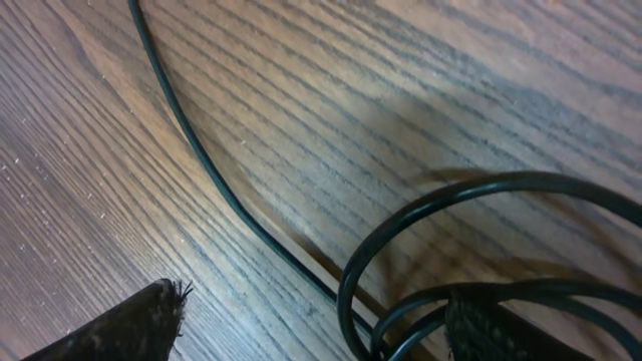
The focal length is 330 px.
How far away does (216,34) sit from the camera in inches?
5.70

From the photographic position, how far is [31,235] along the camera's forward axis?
0.180m

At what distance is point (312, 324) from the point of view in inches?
5.54

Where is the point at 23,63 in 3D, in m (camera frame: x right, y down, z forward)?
(-0.159, -0.062, 0.175)

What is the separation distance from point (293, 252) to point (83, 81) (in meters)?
0.139

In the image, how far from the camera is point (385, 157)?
12.9cm

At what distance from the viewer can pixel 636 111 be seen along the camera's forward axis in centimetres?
10.8

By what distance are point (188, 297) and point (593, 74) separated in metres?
0.146

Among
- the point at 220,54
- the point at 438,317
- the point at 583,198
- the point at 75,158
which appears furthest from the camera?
the point at 75,158

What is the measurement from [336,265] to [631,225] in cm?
10.4

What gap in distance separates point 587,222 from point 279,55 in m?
0.132

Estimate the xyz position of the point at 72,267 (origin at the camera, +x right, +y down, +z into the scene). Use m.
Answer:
(-0.132, 0.048, 0.174)

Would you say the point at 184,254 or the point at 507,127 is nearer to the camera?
the point at 507,127

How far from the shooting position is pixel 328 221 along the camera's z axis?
136 mm

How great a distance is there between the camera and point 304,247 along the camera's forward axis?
14.0cm

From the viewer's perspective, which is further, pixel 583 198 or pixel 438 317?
pixel 583 198

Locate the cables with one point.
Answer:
(503,181)

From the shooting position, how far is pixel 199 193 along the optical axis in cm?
15.1
